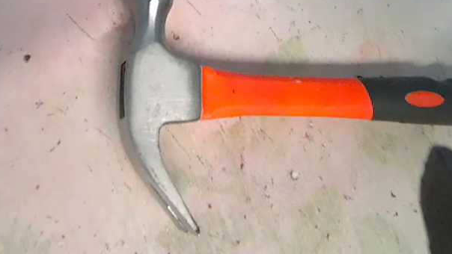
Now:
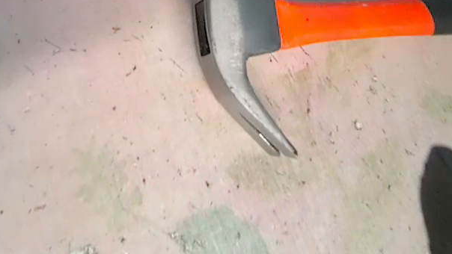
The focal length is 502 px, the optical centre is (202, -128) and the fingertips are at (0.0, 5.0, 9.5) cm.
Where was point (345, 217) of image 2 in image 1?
out of view
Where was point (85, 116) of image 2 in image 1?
[7, 199]
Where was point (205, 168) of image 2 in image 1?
[134, 239]
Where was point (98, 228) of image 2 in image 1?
out of view
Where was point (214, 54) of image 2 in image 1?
[129, 121]
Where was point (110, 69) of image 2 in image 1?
[33, 147]
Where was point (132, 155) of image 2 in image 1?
[57, 234]
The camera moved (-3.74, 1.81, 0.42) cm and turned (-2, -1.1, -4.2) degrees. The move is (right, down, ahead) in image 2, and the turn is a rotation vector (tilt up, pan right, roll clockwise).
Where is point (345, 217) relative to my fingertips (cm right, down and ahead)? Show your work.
Match in image 1: out of view, so can't triangulate
Depth by eye ≈ 23.2 cm
Right of the camera ≈ 6.6 cm
Down from the camera ≈ 14.9 cm
Offset = (right, down, depth) - fingertips = (6.6, 14.9, 23.2) - (0.0, 5.0, 9.5) = (6.6, 9.9, 13.7) cm
Between the fingers? no
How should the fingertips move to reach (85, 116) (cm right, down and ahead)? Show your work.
Match in image 1: (7, 199)
Lens distortion: small
Corrected for the turn = (7, 199) rotated by (2, 1.1, 4.2) degrees = (0, 158)
Parallax in x = 0 - 85 = -85 px
Pixels from centre = 0 - 202 = -202 px
Depth = (focal length * move right - pixels from centre * move ahead) / parallax = (502 * (-3.74) - (-202) * 0.42) / (-85) = (-1877.48 - (-84.84)) / (-85) = -1792.64 / (-85) = 21.1 cm
Right of the camera ≈ -4.9 cm
Down from the camera ≈ 9.6 cm
Offset = (right, down, depth) - fingertips = (-4.9, 9.6, 21.1) - (0.0, 5.0, 9.5) = (-4.9, 4.6, 11.6) cm
Between the fingers? no
